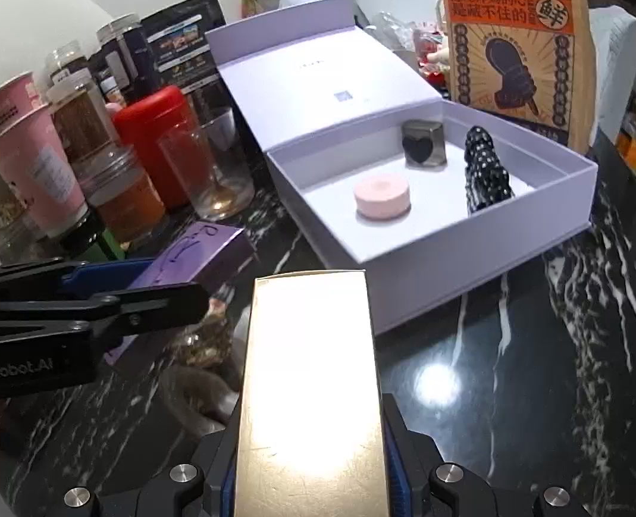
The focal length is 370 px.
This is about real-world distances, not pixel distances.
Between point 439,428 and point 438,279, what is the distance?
3.58 inches

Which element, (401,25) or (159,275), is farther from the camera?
(401,25)

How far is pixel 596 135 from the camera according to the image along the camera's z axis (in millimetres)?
390

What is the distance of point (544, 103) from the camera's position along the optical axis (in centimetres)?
29.7

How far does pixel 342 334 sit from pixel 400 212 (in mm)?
228

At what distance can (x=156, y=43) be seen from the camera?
43.8 cm

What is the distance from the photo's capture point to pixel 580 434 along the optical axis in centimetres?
13.8

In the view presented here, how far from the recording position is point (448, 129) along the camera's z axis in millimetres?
406

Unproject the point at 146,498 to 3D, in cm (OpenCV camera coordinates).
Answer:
(-3.9, 5.2, 6.2)

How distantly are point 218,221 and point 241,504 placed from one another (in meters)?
0.363

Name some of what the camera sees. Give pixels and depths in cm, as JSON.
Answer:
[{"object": "paper bag", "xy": [517, 57], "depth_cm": 29.3}, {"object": "marble table", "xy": [592, 375], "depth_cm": 16.1}]

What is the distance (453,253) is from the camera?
21.2 cm

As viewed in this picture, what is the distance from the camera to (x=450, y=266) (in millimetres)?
217

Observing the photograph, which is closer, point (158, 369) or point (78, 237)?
point (158, 369)

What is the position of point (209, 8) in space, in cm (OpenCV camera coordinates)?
(-15.4, -37.3, 43.0)

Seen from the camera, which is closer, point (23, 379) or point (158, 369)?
point (23, 379)

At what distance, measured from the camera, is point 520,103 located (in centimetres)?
31.9

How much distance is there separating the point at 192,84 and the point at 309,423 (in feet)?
1.716
